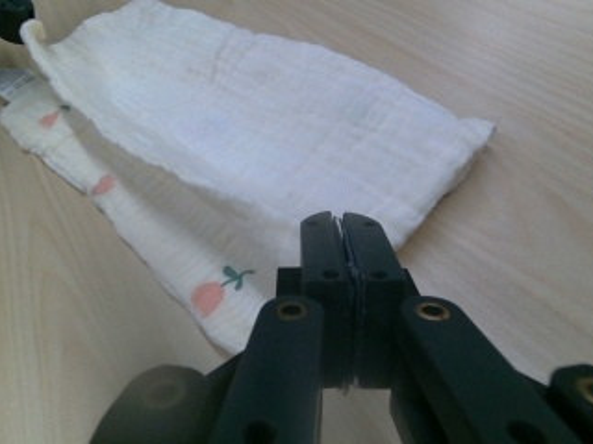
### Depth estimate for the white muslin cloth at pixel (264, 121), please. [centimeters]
Approximately 20.2 cm.

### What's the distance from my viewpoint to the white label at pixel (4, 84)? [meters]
It's 0.319 m away.

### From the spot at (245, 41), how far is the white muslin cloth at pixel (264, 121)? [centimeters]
Roughly 6.7 cm in a straight line.

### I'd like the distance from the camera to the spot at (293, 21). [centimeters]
I'd estimate 26.8 cm.

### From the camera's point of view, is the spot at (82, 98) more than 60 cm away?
No.

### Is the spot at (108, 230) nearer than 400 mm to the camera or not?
Yes.

